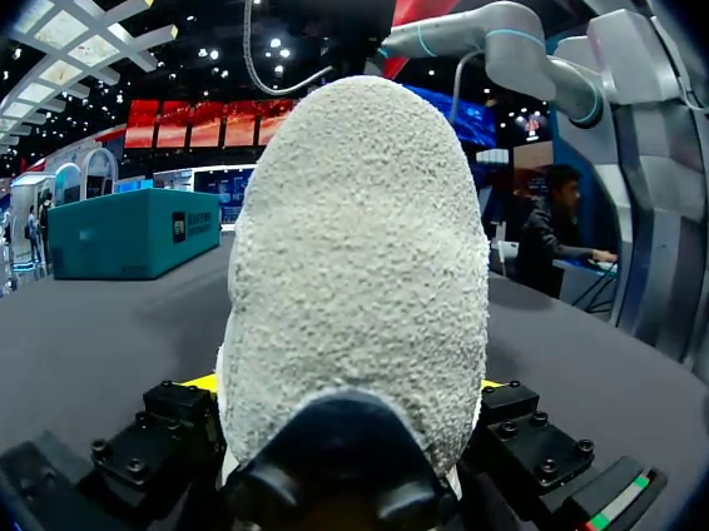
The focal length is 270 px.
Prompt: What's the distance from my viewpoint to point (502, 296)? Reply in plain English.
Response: 13.1 inches or so.

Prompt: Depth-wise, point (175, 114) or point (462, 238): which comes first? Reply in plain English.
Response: Point (462, 238) is the nearer one.

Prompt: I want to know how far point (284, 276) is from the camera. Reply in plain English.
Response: Close to 1.9 inches.

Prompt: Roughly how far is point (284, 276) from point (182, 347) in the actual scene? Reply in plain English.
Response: The distance is about 6.9 inches.

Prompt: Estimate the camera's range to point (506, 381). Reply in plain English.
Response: It's about 5.6 inches away.

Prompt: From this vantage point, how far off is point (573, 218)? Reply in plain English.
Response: Estimated at 44.5 inches.

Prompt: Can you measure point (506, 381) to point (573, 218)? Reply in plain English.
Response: I get 61.7 inches.

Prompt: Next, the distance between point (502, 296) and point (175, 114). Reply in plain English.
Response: I'd say 258.2 inches.

